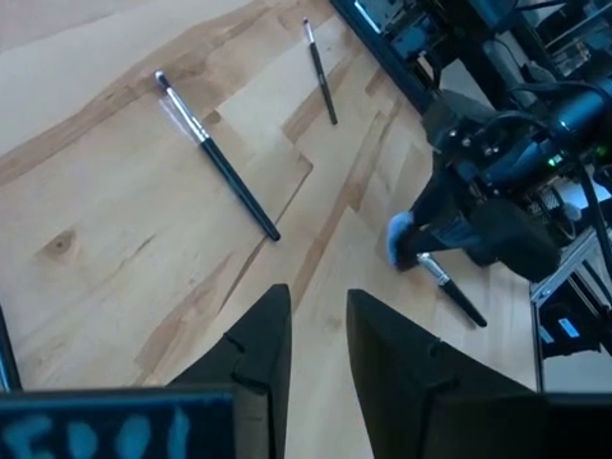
The camera sees the surface at (124, 103) at a depth of 9.6 inches.
In the real scene, the surface at (157, 112) and the thin brush located at (219, 160) are separated by 1.9 inches, point to point.
The thin brush located at (219, 160) sits 10.8 inches from the camera.
From the lens, the surface at (157, 112) is about 10.2 inches away.
The estimated depth of the surface at (443, 77) from the camera is 29.7 inches.
The surface at (443, 77) and the surface at (392, 316) are 30.0 inches apart.
In this photo, of the surface at (211, 154) and the surface at (392, 316), the more distant one is the surface at (211, 154).
